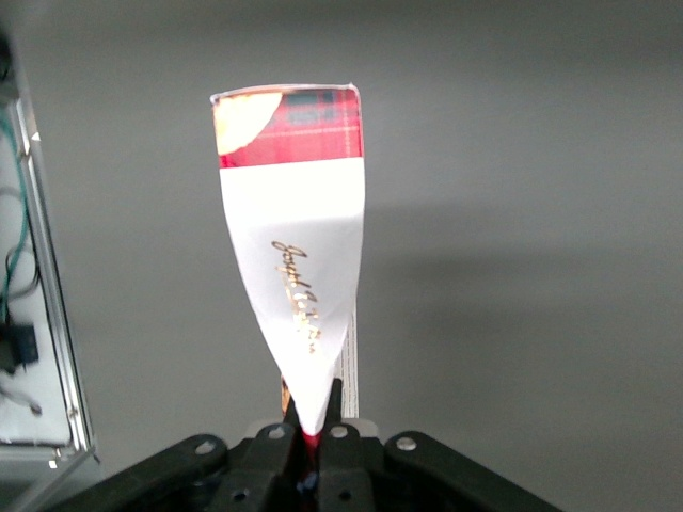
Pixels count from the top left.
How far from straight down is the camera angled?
around 13°
